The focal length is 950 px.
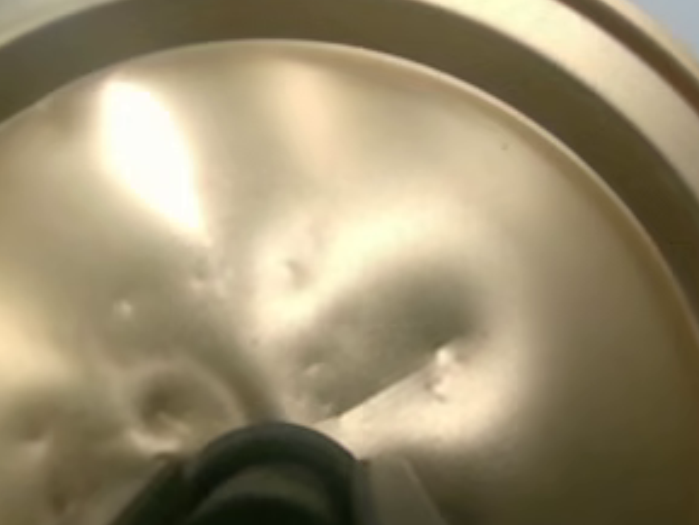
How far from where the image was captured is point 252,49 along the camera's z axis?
0.521 feet

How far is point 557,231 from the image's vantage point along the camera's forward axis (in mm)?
155

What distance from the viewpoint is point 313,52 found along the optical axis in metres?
0.16

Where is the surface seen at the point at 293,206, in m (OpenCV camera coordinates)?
(-0.009, -0.009, 0.156)

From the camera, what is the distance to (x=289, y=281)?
154mm

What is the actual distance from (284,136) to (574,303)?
0.181 ft

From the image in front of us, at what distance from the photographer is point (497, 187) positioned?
15.6 centimetres

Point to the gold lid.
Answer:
(293, 286)

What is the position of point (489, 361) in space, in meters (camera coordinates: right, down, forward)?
(0.023, 0.016, 0.154)

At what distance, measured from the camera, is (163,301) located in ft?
0.51

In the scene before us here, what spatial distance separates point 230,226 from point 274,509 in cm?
5.8

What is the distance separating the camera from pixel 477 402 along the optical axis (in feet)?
0.50

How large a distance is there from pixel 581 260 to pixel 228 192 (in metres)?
0.06

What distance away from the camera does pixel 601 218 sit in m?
0.15
